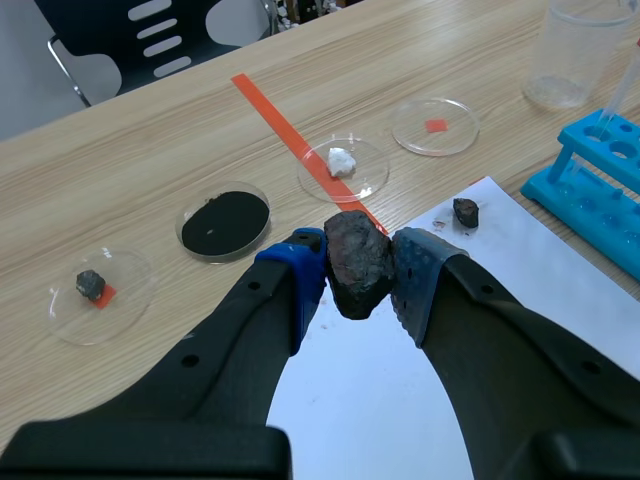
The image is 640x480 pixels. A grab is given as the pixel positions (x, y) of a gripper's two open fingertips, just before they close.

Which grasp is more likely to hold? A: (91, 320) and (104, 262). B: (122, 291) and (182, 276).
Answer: A

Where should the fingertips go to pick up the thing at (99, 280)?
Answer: [[73, 295], [117, 286]]

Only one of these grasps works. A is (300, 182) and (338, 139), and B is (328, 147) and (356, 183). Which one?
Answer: B

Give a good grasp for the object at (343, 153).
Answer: [[318, 168], [366, 164]]

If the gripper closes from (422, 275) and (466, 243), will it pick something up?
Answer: No

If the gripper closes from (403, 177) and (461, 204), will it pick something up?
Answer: No

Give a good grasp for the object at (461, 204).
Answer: [[442, 231], [482, 203]]

